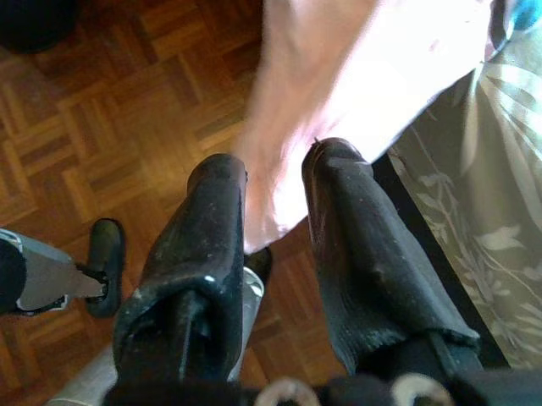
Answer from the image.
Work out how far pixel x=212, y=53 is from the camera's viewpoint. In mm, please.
753 millimetres.
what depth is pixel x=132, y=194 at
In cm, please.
73.2 centimetres.
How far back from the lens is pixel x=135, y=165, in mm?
738 millimetres.
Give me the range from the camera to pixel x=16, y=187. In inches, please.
29.9 inches.
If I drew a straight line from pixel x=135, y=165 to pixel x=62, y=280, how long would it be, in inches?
13.3 inches.
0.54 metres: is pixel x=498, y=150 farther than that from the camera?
No.
